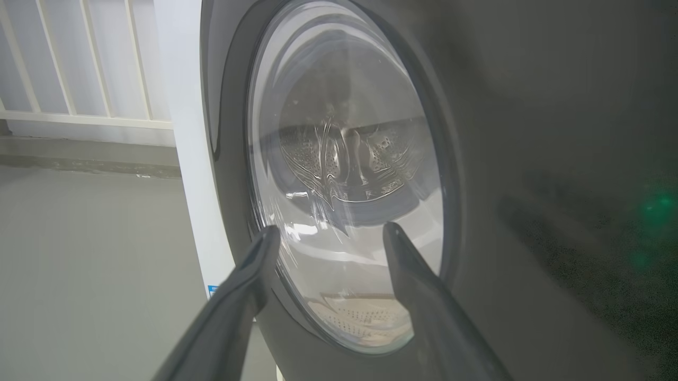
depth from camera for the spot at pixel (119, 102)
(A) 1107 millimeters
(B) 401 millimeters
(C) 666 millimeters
(A) 1107 millimeters
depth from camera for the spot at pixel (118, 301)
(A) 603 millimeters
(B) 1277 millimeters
(A) 603 millimeters
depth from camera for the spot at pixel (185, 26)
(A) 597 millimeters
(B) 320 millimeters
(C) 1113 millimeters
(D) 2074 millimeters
(B) 320 millimeters
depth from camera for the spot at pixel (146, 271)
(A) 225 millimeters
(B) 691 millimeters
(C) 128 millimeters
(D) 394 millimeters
(B) 691 millimeters
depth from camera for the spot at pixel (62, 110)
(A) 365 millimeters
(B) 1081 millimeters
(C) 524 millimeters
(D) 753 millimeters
(B) 1081 millimeters
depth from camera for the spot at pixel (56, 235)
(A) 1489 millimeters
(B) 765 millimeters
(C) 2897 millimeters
(B) 765 millimeters
